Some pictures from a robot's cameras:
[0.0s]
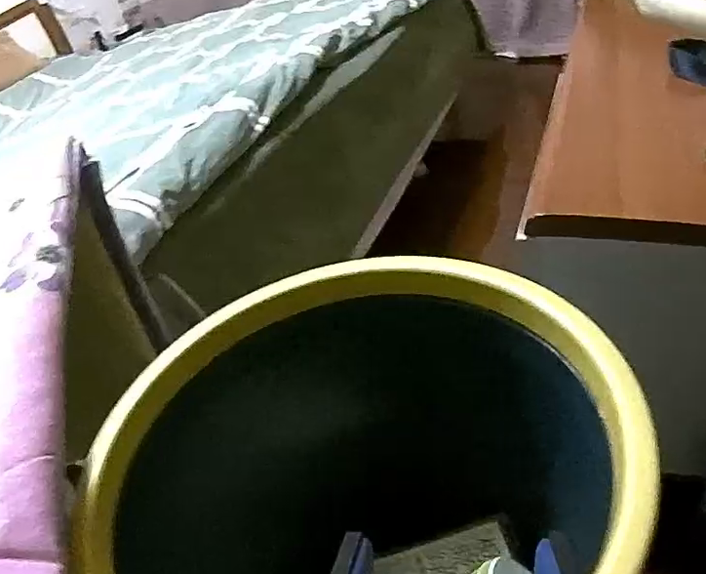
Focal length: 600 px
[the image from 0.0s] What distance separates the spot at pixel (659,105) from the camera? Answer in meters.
0.69 meters

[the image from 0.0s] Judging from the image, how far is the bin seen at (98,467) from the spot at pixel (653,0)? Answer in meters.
0.36 meters

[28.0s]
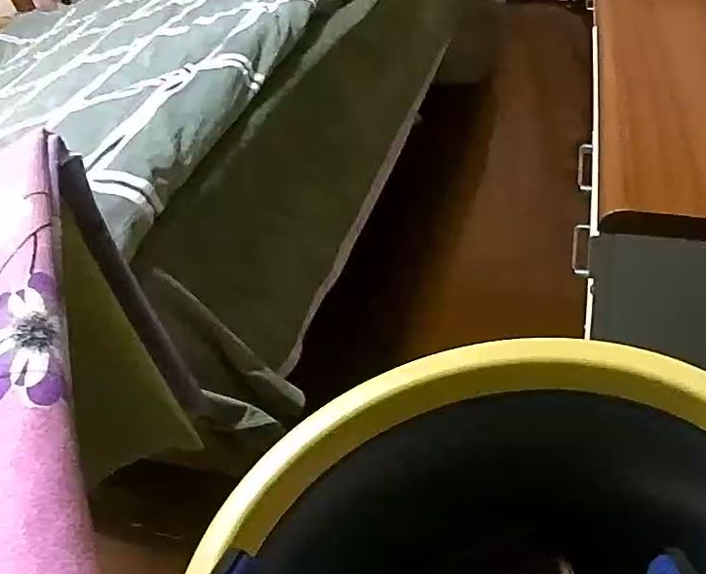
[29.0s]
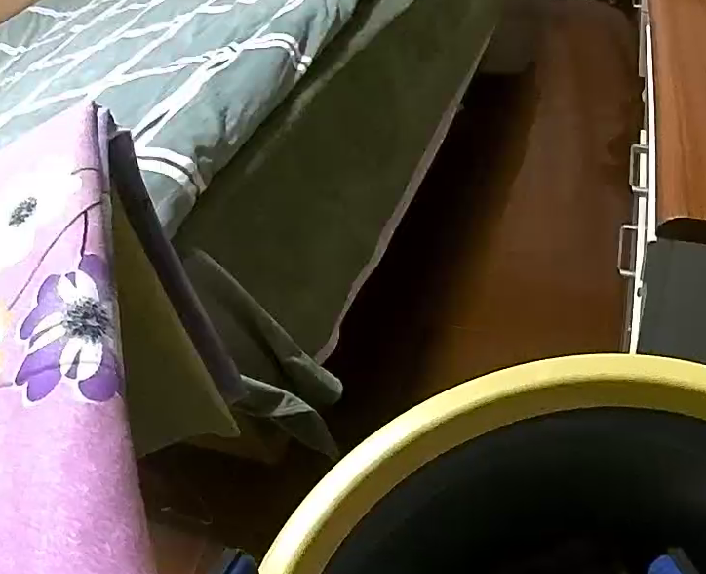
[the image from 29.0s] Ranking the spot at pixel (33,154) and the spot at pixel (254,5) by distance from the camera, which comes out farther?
The spot at pixel (254,5)

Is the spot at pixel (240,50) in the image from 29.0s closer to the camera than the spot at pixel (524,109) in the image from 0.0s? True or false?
True

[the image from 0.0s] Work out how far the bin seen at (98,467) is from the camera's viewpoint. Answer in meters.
0.24 meters

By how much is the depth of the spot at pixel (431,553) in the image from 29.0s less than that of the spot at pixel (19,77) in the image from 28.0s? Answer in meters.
1.32 meters

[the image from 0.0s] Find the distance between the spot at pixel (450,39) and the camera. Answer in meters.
1.74 meters

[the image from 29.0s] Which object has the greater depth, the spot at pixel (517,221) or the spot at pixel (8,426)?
The spot at pixel (517,221)

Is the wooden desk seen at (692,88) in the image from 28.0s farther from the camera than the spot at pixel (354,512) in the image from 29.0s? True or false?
True

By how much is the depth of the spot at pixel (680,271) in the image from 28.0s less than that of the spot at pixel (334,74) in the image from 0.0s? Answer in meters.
0.74 meters

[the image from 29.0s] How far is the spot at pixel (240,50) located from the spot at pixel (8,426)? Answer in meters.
0.77 meters

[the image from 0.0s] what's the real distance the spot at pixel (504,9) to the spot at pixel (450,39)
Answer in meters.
1.02 meters

